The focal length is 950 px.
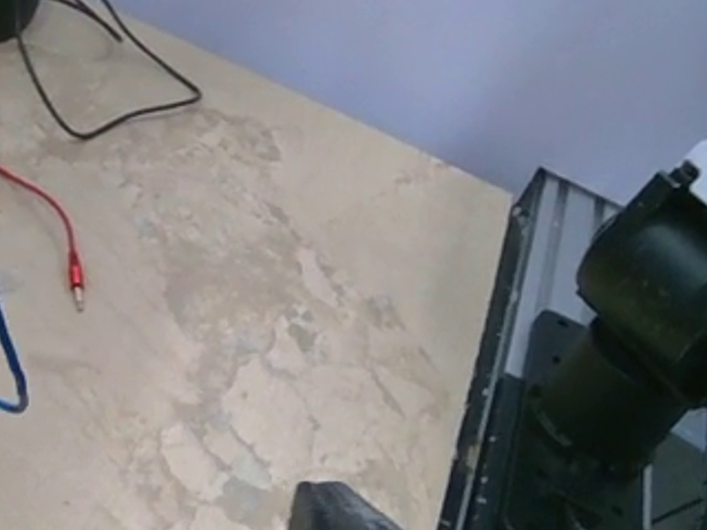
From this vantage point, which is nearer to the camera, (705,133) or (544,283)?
(544,283)

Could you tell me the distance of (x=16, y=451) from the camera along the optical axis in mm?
381

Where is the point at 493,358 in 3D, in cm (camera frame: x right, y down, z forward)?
(7.8, 5.5, 57.3)

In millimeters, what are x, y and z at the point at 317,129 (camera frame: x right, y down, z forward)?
(-30, -99, 718)

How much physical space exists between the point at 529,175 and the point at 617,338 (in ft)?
1.078

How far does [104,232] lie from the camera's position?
52.2 centimetres

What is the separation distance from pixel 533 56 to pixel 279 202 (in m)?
0.246

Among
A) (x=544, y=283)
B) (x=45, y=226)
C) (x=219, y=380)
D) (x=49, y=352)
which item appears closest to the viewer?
(x=49, y=352)

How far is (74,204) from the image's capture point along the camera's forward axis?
1.740ft

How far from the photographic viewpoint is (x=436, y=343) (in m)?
0.569

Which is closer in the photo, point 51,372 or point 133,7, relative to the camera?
point 51,372

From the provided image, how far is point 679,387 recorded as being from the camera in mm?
457

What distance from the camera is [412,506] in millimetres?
456

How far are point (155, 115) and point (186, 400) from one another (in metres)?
0.263

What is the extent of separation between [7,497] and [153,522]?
0.062 m

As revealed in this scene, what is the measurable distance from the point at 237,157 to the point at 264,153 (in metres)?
0.024

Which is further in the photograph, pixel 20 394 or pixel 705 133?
pixel 705 133

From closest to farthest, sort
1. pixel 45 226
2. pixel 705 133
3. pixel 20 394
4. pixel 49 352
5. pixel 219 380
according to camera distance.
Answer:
pixel 20 394 < pixel 49 352 < pixel 219 380 < pixel 45 226 < pixel 705 133

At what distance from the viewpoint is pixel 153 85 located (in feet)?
2.214

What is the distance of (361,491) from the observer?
17.73 inches

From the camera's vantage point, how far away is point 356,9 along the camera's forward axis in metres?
0.760

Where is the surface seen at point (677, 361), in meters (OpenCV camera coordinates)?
(0.136, 0.043, 0.442)
